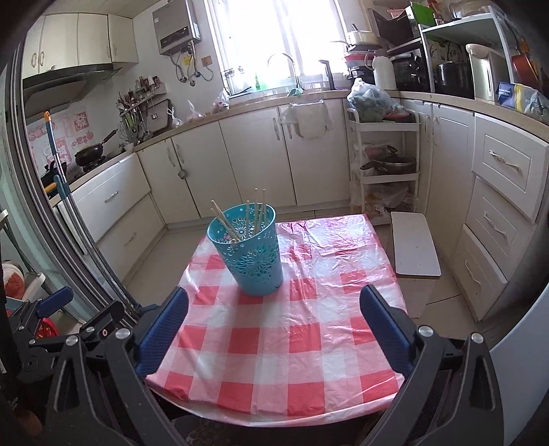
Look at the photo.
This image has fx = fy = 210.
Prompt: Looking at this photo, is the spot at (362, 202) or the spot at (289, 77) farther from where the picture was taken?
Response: the spot at (289, 77)

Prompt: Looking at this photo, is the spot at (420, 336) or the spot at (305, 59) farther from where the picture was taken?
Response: the spot at (305, 59)

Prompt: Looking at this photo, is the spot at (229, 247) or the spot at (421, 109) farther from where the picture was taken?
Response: the spot at (421, 109)

